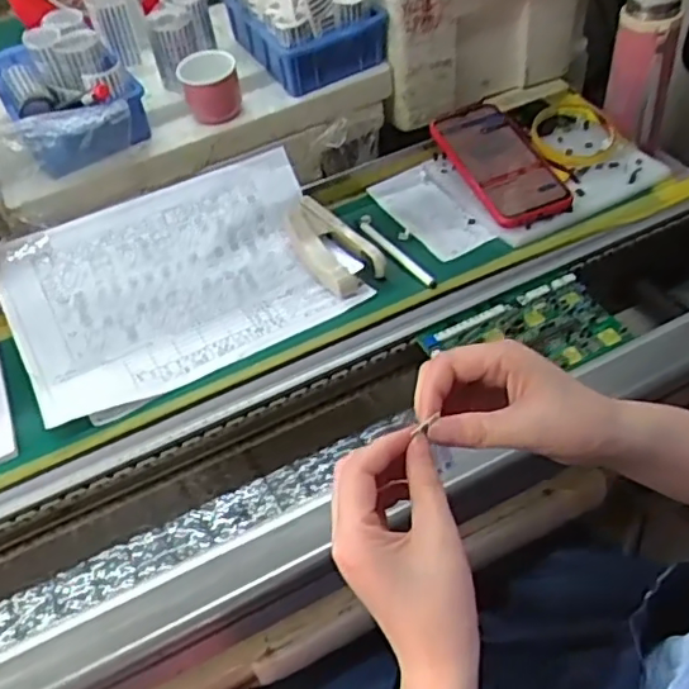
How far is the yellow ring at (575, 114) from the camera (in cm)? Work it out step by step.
Opposite edges: (545, 107), (600, 162)
True span across the line of sight ~ 8.0 cm
Span in pixels = sqrt((600 - 545)**2 + (162 - 107)**2) = 78 px
Focal length ~ 710 px
Depth = focal length * true span / span in pixels = 710 * 8.0 / 78 = 72.8 cm
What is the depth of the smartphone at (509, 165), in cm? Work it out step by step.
Opposite edges: (457, 110), (541, 220)
True span across the line of sight ~ 13.7 cm
Span in pixels = sqrt((541 - 457)**2 + (220 - 110)**2) = 138 px
Depth = focal length * true span / span in pixels = 710 * 13.7 / 138 = 70.5 cm
